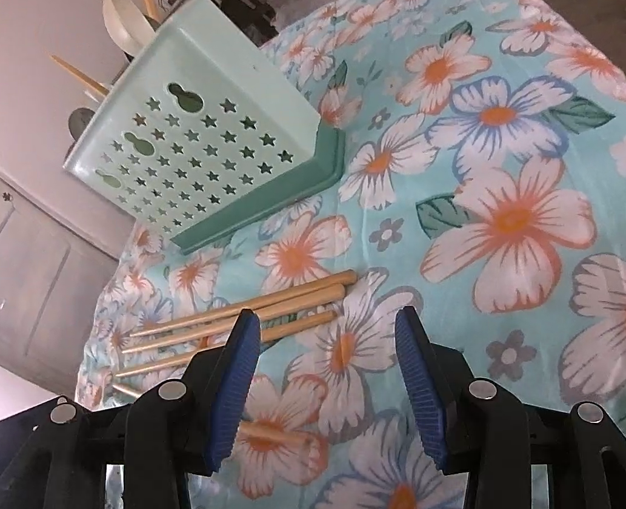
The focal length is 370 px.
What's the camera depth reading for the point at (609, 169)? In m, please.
around 0.107 m

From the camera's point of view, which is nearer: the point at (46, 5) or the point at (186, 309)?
the point at (186, 309)

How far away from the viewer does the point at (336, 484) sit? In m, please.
around 0.124 m

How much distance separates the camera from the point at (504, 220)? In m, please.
around 0.134 m

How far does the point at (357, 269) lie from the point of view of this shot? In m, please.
around 0.179 m

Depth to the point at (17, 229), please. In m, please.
around 1.470 m

